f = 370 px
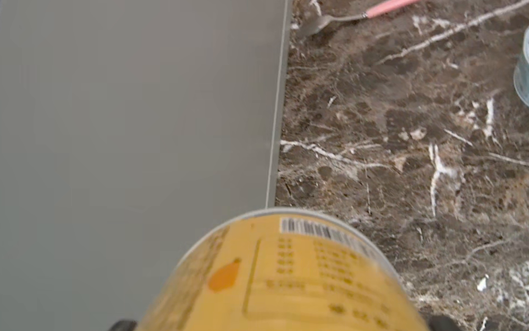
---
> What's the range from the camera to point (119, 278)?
approximately 9.8 inches
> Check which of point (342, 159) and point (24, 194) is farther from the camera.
point (342, 159)
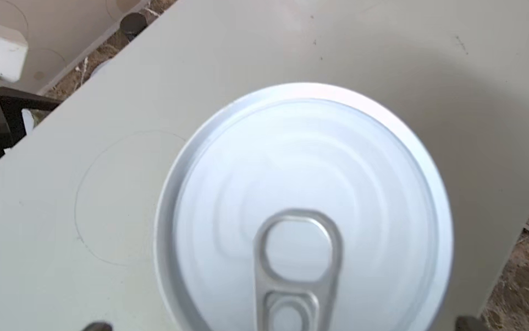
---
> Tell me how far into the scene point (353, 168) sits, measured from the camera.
approximately 4.0 inches
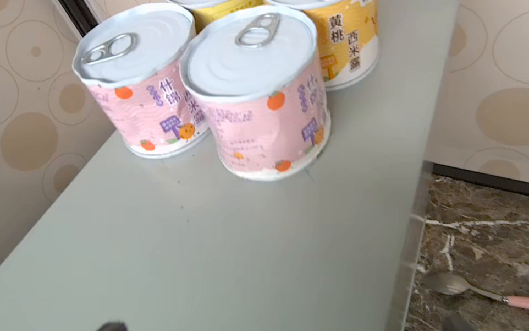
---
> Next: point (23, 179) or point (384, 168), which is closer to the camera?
point (384, 168)
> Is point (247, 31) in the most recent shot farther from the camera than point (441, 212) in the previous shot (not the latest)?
yep
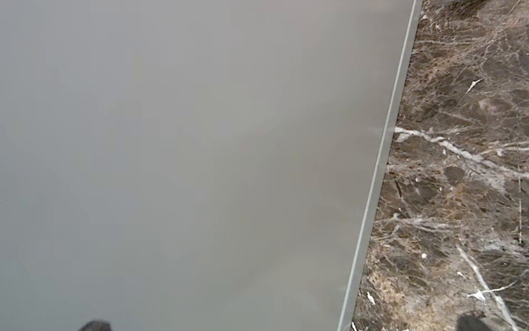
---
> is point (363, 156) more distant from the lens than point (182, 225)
yep
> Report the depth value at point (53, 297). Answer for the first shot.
approximately 8.2 inches
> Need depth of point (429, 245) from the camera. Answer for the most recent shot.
approximately 12.2 inches
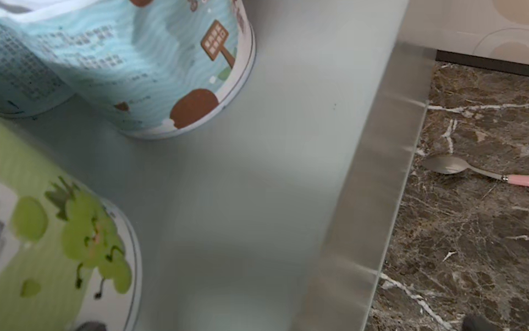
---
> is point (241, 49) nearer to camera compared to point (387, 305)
yep
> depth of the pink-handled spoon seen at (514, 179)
approximately 17.0 inches
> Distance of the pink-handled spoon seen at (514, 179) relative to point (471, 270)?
approximately 4.7 inches
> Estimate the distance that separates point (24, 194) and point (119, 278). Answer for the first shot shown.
approximately 3.2 inches
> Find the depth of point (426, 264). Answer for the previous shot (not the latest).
approximately 12.1 inches
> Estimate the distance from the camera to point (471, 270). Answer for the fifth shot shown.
approximately 16.3 inches
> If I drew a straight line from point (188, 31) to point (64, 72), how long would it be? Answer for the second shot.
approximately 25.5 inches
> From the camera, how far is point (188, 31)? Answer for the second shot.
approximately 8.2 inches
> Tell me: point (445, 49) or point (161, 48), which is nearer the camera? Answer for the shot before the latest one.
point (161, 48)
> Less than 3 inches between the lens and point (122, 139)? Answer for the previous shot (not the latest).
nope
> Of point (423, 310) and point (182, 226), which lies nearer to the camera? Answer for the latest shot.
point (182, 226)
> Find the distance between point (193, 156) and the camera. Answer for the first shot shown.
approximately 12.6 inches
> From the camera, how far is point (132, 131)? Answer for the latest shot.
approximately 5.8 inches
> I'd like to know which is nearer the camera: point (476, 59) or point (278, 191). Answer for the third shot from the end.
point (278, 191)
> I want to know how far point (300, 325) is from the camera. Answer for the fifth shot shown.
approximately 4.6 inches
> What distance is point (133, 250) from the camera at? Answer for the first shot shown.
approximately 10.2 inches
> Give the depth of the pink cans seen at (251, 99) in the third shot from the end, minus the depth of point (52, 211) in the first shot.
-1.4 inches
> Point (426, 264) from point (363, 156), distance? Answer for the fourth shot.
approximately 3.8 inches
